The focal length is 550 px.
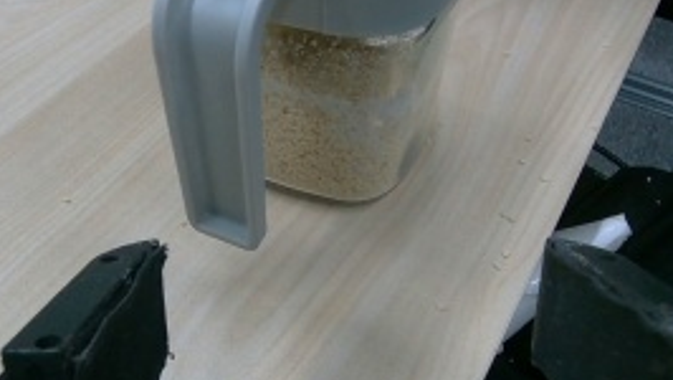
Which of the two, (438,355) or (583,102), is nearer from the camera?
(438,355)

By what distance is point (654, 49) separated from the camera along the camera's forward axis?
1.324 metres

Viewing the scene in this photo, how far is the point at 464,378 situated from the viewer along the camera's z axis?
152 mm

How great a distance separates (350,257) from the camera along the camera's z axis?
177mm

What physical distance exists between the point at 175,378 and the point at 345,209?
0.256 ft

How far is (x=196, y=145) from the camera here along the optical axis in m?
0.134

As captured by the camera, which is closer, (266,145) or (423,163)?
(266,145)

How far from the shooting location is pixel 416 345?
0.158 m

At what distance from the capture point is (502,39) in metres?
0.254

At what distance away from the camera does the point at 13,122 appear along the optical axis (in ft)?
0.686

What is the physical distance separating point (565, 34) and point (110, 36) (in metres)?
0.205

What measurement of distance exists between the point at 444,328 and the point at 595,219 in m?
0.159

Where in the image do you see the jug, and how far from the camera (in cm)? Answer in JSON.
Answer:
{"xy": [347, 120], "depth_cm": 15.9}

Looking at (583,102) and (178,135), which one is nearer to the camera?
(178,135)

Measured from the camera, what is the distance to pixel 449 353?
0.157 meters

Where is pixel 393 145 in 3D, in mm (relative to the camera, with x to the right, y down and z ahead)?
(17, -13, 173)

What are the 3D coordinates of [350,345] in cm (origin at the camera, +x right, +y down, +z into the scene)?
(0.4, 4.5, 15.8)

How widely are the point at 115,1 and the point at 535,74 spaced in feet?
0.637
